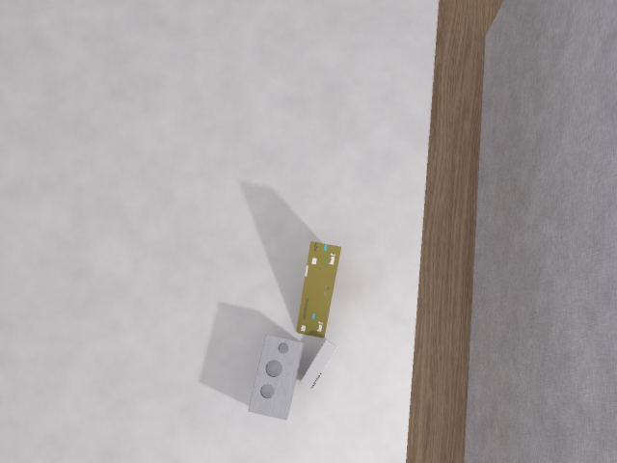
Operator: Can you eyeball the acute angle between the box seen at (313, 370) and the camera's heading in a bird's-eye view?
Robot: 34 deg.
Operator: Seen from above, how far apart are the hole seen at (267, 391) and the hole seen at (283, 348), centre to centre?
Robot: 6 centimetres.
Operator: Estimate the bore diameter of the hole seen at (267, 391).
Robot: 2 centimetres.
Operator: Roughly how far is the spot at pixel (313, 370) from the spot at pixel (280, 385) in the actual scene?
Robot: 6 centimetres.
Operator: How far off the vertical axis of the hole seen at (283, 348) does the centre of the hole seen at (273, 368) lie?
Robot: 3 centimetres.
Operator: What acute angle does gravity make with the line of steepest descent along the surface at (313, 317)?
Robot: 50 deg.
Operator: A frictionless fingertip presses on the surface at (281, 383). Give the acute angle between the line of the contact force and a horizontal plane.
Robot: 90 deg.
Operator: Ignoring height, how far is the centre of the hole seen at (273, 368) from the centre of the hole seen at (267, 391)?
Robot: 3 centimetres.
